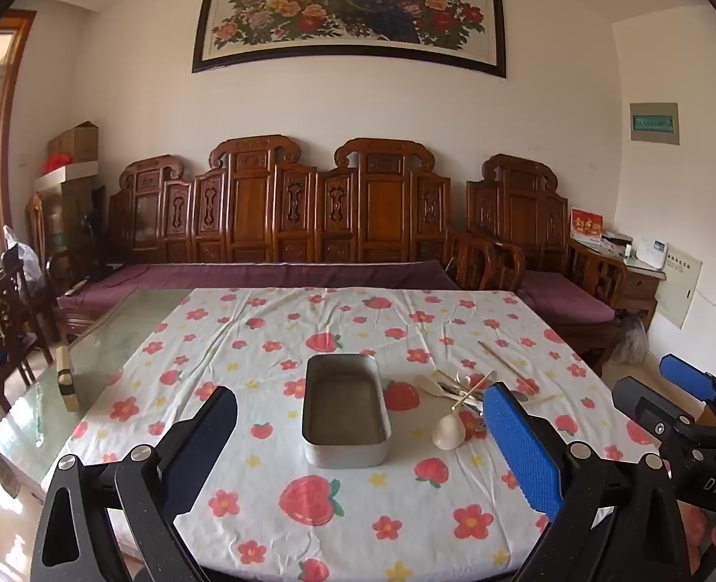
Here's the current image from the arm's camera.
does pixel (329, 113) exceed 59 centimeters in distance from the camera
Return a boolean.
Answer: True
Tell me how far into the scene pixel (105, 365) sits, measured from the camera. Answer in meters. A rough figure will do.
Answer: 0.52 meters
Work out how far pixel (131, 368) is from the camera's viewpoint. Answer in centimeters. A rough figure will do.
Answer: 53 centimeters
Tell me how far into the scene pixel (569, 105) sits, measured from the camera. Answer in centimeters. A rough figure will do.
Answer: 134 centimeters
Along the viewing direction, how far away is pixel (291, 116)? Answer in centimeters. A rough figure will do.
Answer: 143 centimeters
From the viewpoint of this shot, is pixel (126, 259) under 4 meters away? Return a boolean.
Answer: True
